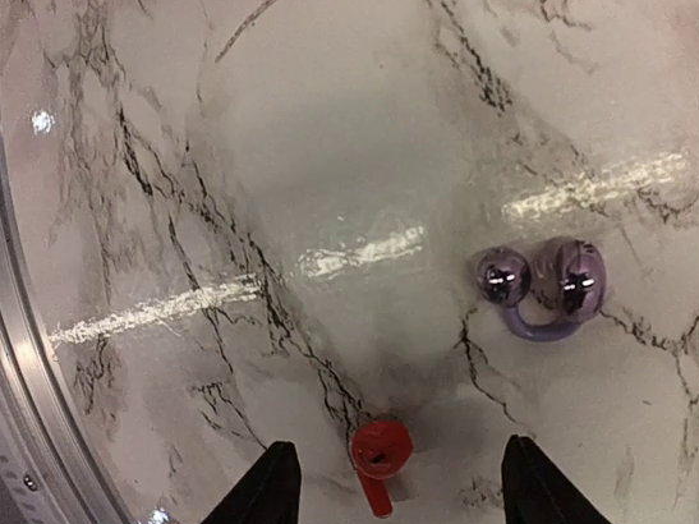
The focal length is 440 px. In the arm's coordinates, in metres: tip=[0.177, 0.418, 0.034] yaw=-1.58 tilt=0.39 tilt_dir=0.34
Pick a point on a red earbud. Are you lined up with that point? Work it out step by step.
Red earbud: pixel (381, 450)
Where the gripper would land: (411, 431)
Offset right in the image: about -0.007 m
Offset up in the image: about -0.005 m
Image right, in the arm's axes = (cos(yaw), sin(yaw)) = (cos(-1.58), sin(-1.58)) = (-0.009, -1.000)
Image up, in the arm's axes = (-sin(yaw), cos(yaw)) = (1.000, -0.009)
Move = offset right * image right + offset up * image up = -0.007 * (-0.009, -1.000) + (-0.005) * (1.000, -0.009) = (-0.005, 0.007) m
Target = tip + move = (0.177, 0.418) + (-0.005, 0.007) = (0.172, 0.425) m
Length of the move = sqrt((-0.005)^2 + 0.007^2) = 0.009 m
Lined up (within 0.02 m)? 0.009 < 0.02, so yes
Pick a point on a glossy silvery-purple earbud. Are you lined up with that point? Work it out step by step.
Glossy silvery-purple earbud: pixel (579, 281)
Where the gripper would land: (411, 431)
Offset right in the image: about 0.038 m
Offset up in the image: about 0.043 m
Image right, in the arm's axes = (cos(yaw), sin(yaw)) = (cos(-1.58), sin(-1.58)) = (-0.009, -1.000)
Image up, in the arm's axes = (-sin(yaw), cos(yaw)) = (1.000, -0.009)
Move = offset right * image right + offset up * image up = 0.038 * (-0.009, -1.000) + 0.043 * (1.000, -0.009) = (0.043, -0.038) m
Target = tip + move = (0.177, 0.418) + (0.043, -0.038) = (0.220, 0.380) m
Length of the move = sqrt(0.043^2 + (-0.038)^2) = 0.057 m
Lined up (within 0.02 m)? 0.057 >= 0.02, so no
